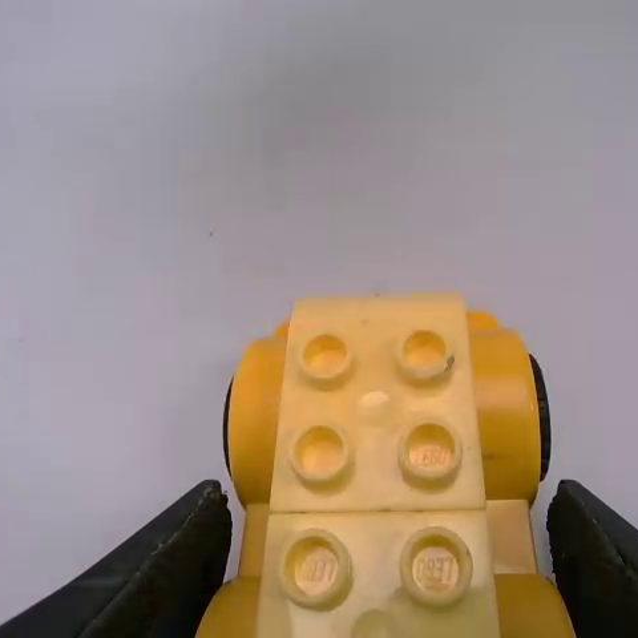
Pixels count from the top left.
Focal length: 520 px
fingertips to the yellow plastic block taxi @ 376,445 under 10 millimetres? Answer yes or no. No
